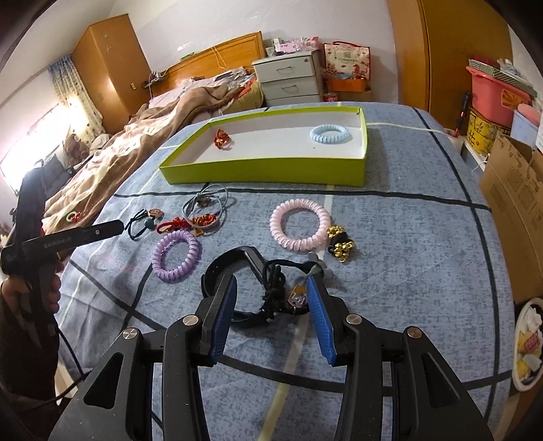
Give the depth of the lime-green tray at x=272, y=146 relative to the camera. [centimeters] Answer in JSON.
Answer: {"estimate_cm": 27.6}
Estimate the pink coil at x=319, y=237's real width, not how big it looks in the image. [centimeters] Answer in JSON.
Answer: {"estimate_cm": 4.9}
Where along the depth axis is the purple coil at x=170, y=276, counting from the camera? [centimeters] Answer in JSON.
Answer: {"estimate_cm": 17.0}
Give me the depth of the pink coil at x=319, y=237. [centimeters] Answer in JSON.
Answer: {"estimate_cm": 15.7}
